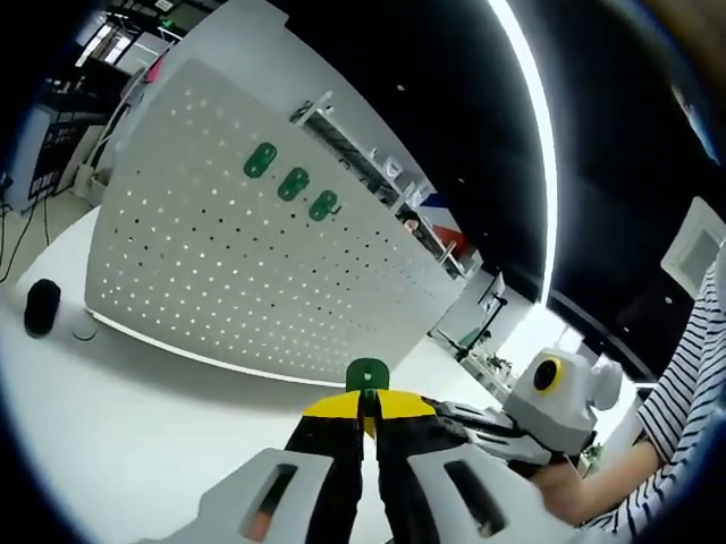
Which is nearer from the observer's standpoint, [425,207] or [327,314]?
[327,314]

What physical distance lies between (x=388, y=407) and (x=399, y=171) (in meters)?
2.94

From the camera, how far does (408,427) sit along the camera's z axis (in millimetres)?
69

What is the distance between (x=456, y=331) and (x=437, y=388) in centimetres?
410.4

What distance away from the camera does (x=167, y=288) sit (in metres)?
0.24

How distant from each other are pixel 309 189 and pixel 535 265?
4697 millimetres

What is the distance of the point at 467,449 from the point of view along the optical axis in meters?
0.05

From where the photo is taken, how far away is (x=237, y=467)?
201 mm

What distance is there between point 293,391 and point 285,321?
6.37 inches

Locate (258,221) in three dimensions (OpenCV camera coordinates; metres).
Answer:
(-0.132, -0.071, 0.271)

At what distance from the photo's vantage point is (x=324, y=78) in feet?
6.66

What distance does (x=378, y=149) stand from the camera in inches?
114.19

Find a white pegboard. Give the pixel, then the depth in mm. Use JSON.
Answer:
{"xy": [227, 261], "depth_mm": 272}

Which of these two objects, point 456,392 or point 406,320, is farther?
point 456,392

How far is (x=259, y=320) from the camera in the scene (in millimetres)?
341

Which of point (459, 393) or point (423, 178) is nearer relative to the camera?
point (459, 393)

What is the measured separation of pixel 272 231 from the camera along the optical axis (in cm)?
28.7

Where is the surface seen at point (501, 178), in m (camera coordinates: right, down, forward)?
(1.758, -1.295, 2.525)

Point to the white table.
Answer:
(125, 408)
